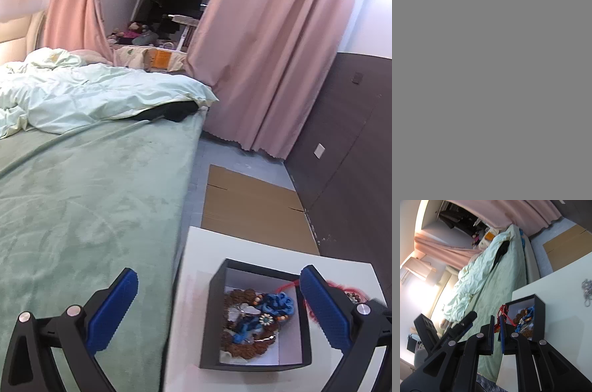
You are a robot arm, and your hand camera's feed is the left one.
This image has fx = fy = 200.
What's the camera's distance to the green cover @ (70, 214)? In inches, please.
10.8 inches.
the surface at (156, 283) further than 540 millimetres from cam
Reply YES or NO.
NO.
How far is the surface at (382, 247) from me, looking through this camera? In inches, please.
22.0 inches.
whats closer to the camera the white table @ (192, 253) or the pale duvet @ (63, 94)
The white table.
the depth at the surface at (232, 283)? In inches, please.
9.2 inches.
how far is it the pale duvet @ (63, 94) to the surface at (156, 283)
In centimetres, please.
60.0 centimetres.
